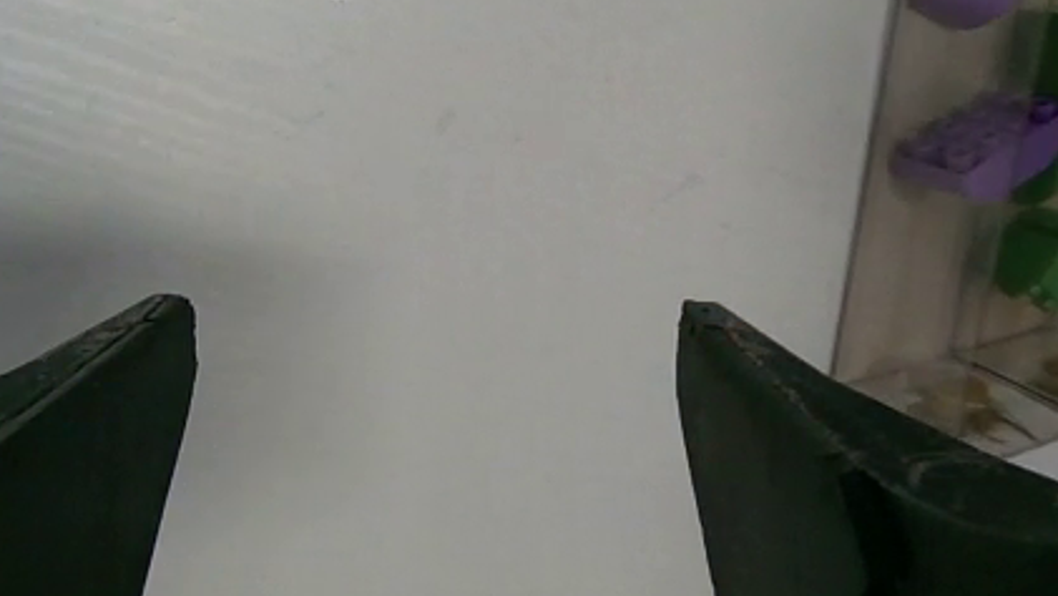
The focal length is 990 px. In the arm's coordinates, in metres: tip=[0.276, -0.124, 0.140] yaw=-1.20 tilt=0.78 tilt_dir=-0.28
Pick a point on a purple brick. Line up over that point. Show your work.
Purple brick: at (996, 139)
Where the gripper would land: (194, 155)
Gap right in the image ≈ 0.291 m
Gap up in the image ≈ -0.022 m
Image right, in the arm's axes = (cos(yaw), sin(yaw)) = (cos(-1.20), sin(-1.20)) = (0.362, -0.932)
Image up, in the arm's axes = (-sin(yaw), cos(yaw)) = (0.932, 0.362)
Move = gap right * image right + gap up * image up = 0.291 * (0.362, -0.932) + (-0.022) * (0.932, 0.362) = (0.085, -0.279) m
Target = tip + move = (0.276, -0.124) + (0.085, -0.279) = (0.361, -0.403) m
Distance to move = sqrt(0.085^2 + (-0.279)^2) = 0.292 m
Already lined up (within 0.02 m)? 0.292 >= 0.02, so no
